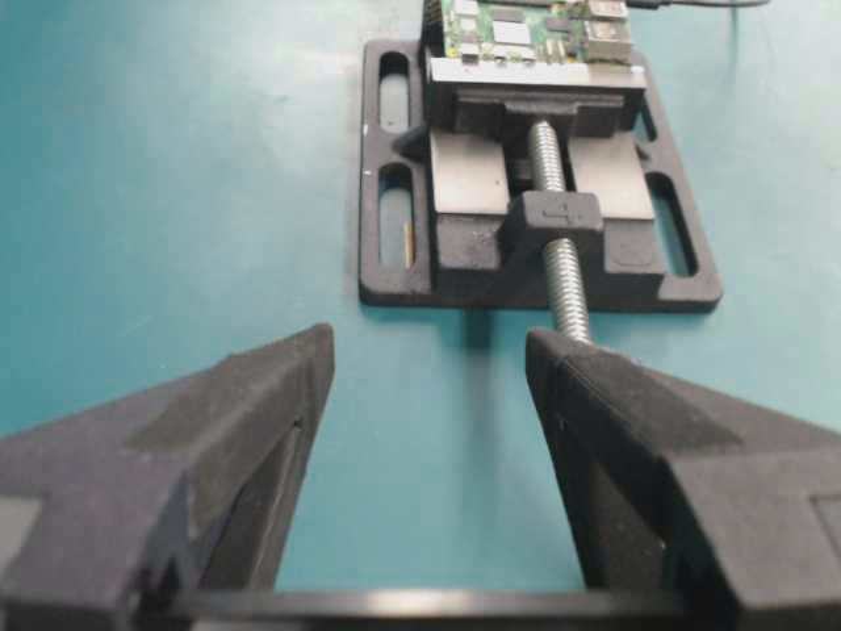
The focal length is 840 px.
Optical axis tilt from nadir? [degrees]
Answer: 39 degrees
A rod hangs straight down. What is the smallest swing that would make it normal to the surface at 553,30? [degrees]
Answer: 4 degrees
